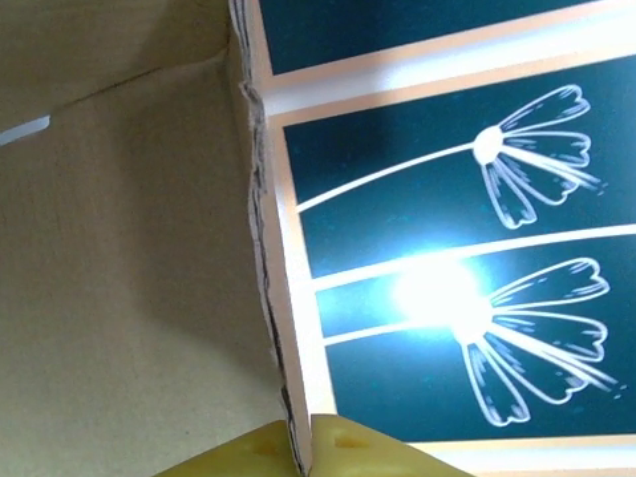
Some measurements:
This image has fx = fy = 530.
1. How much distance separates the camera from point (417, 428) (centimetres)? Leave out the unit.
48.8
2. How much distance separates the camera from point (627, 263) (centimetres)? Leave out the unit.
42.5
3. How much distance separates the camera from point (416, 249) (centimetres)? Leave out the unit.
45.5
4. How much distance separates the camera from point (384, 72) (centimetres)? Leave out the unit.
43.2
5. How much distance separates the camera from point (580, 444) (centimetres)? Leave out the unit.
46.2
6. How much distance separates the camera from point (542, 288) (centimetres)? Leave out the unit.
44.2
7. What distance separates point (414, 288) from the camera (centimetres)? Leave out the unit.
46.3
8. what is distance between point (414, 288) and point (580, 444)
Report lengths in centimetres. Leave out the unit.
19.9
